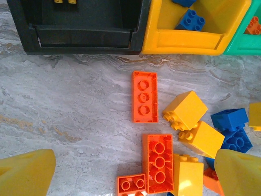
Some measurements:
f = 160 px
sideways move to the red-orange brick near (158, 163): Right: 1.1 inches.
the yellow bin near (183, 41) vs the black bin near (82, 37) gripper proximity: The black bin.
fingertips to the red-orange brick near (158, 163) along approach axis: 2.7 inches.
